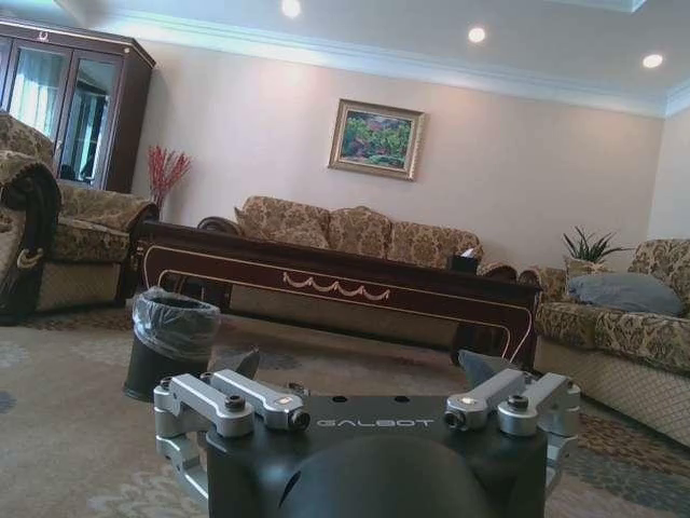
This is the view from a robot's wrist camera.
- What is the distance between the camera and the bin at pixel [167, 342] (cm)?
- about 112.8 cm
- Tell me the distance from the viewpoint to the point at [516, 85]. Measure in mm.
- about 3879 mm
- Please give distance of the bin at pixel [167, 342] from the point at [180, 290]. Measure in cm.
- about 191.6 cm
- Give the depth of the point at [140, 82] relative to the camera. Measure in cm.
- about 379.5 cm
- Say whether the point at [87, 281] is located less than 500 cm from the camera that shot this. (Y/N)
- Y
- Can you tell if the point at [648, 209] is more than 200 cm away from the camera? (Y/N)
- Y
